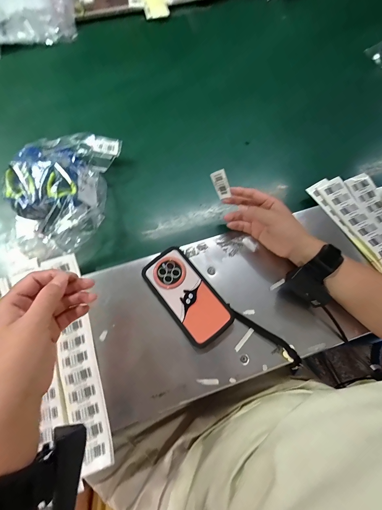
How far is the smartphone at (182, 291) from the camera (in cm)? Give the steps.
Edge pixels: (157, 256), (219, 336)
Physical size across the view ≈ 17.0 cm
Size in the image = √((219 - 157)² + (336 - 256)²) = 101 px
Focal length ≈ 250 px
Distance from the camera = focal length · physical size / size in the image = 250 · 17.0 / 101 = 42.1 cm
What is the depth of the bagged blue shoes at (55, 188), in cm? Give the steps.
Edge pixels: (62, 136), (62, 254)
Physical size across the view ≈ 22.6 cm
Size in the image = 254 - 136 = 118 px
Distance from the camera = focal length · physical size / size in the image = 250 · 22.6 / 118 = 47.9 cm
